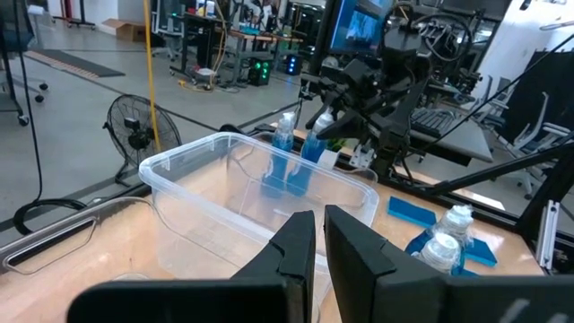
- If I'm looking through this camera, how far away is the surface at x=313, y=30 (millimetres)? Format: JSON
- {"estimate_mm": 4869}
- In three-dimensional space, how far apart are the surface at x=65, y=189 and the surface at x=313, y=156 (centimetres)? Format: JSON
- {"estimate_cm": 182.3}
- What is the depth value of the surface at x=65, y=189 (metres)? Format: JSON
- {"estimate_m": 1.715}
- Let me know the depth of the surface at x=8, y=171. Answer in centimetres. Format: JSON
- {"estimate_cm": 174.4}
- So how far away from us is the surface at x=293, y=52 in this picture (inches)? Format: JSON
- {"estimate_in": 216.2}
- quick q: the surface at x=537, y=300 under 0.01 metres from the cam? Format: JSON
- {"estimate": false}
